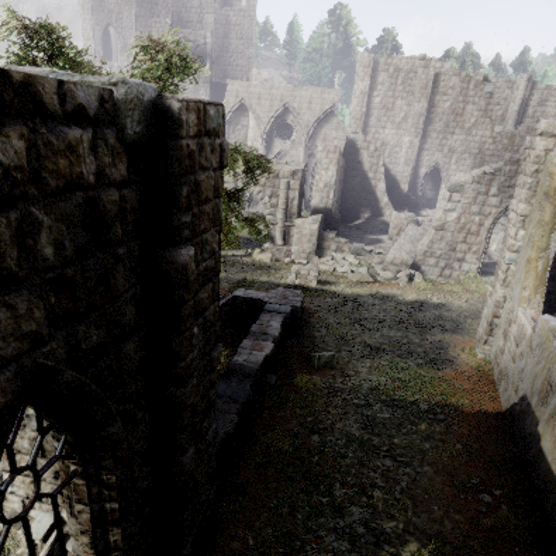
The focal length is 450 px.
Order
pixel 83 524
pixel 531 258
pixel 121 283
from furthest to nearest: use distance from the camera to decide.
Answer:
pixel 531 258, pixel 83 524, pixel 121 283

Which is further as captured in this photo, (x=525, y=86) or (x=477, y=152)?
(x=525, y=86)

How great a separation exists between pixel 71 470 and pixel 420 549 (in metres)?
6.08

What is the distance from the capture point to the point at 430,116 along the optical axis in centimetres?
4033

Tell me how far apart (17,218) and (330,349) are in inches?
506

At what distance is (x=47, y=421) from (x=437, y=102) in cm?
4203

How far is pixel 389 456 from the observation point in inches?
379

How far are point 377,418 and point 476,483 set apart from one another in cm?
274

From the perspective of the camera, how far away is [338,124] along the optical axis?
1672 inches

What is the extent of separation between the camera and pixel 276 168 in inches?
968

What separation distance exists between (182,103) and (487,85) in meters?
41.0

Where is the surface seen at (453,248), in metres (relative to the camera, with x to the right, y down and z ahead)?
(8.97, -1.37, 23.48)

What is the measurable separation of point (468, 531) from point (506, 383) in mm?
5806

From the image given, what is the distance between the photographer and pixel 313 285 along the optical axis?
21204mm

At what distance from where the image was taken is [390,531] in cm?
761

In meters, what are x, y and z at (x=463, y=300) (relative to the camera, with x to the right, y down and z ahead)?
(8.65, 1.15, 21.14)

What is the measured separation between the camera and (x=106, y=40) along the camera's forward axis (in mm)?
58426

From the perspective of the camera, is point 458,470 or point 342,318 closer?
point 458,470

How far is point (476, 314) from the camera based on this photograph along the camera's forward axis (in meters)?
19.4

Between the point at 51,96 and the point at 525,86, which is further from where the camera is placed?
the point at 525,86

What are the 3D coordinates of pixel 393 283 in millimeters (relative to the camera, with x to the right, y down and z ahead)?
(5820, 400, 22933)

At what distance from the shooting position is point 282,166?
24.6 metres

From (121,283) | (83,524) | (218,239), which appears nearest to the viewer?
(121,283)
